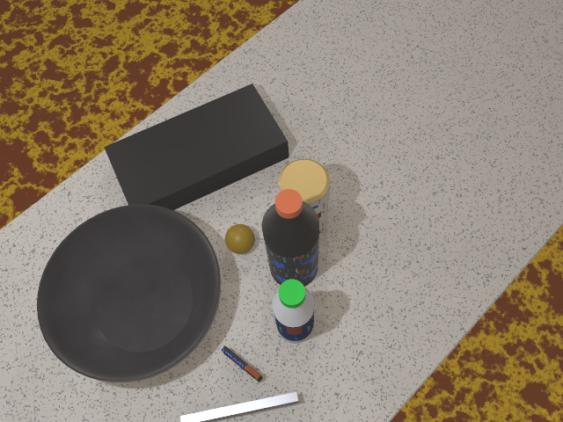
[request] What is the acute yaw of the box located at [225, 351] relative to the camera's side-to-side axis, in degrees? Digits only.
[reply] 38
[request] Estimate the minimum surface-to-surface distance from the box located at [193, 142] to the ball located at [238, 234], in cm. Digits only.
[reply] 8
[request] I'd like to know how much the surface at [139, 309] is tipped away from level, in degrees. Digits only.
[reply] 0
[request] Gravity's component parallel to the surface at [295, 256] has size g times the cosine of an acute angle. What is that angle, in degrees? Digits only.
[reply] 0
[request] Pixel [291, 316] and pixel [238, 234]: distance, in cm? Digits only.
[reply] 17
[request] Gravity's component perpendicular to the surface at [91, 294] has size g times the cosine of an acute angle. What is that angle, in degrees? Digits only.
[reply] 35
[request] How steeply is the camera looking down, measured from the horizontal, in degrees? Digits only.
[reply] 64
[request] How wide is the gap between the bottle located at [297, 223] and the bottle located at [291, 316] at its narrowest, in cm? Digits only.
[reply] 3
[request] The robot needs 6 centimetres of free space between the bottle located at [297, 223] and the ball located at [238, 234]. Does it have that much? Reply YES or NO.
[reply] NO
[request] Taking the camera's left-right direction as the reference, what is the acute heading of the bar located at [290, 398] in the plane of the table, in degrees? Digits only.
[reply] 11
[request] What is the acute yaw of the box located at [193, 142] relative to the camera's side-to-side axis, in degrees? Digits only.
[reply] 27
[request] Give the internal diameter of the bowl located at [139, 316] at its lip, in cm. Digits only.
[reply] 23
